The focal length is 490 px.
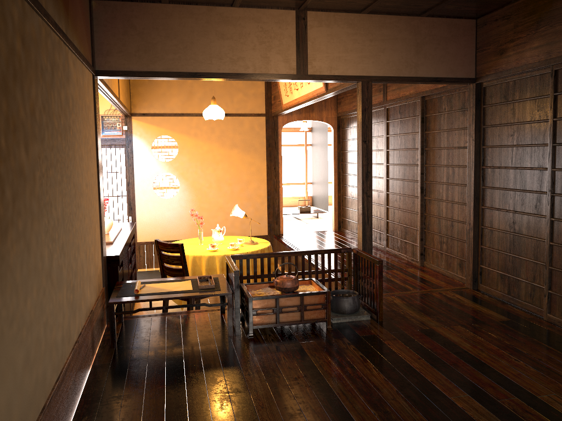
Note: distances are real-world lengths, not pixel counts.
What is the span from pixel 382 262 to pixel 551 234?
132 centimetres

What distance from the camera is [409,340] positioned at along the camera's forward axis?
11.5ft

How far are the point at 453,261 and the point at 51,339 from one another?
164 inches

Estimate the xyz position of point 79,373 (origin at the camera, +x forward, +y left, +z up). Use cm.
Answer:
(278, 115, -102)

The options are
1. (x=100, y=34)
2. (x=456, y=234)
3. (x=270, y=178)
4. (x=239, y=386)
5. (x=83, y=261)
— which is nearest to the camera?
(x=239, y=386)

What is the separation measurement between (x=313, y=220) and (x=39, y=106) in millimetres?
8170

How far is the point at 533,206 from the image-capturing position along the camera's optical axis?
4047mm

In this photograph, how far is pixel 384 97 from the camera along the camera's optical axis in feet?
21.5

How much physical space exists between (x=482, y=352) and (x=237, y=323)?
1.73 metres

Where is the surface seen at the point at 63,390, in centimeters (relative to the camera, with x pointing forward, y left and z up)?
(238, 106, -95)

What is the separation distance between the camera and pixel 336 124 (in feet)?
27.6

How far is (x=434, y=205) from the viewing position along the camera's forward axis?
5.55 m

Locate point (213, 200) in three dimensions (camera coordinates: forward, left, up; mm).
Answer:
(8032, 1110, -65)

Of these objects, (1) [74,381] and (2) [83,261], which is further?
(2) [83,261]

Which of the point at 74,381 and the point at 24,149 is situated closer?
the point at 24,149

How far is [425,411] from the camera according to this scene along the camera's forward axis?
254 centimetres

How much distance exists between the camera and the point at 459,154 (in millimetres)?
5050

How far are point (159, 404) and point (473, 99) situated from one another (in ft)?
12.5

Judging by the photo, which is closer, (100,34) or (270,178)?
(100,34)

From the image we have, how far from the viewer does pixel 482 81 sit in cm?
454

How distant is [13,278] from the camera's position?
67.7 inches

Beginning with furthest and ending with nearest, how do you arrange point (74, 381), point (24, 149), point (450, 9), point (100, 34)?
point (450, 9), point (100, 34), point (74, 381), point (24, 149)

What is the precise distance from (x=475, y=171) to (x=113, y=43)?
11.3 ft
